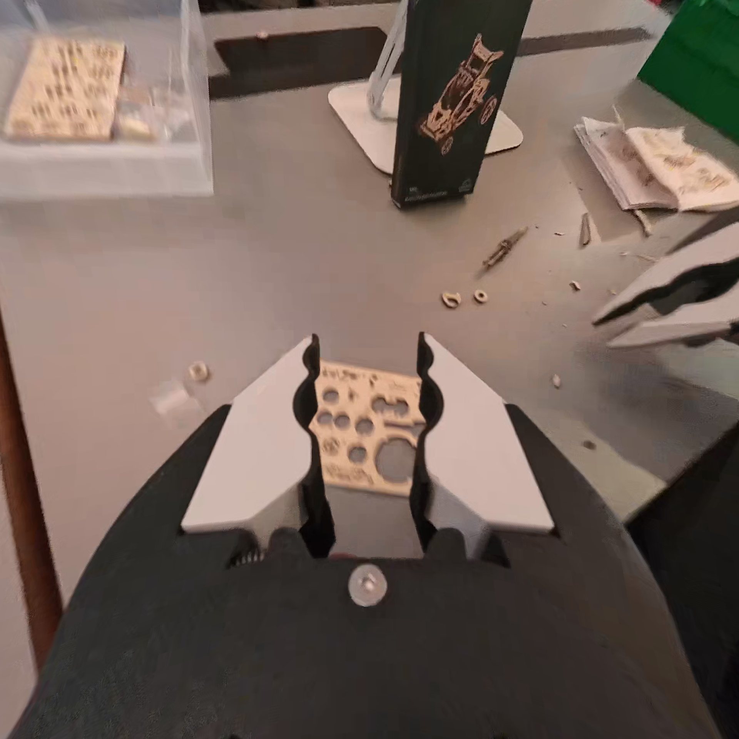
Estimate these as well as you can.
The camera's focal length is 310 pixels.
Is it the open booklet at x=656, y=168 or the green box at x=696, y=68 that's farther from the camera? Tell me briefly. The green box, I'd say.
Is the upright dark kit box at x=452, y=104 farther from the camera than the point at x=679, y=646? Yes.
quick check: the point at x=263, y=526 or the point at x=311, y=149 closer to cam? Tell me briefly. Should be the point at x=263, y=526.
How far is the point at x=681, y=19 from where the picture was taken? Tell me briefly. Approximately 46.5cm.
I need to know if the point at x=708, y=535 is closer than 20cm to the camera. No.
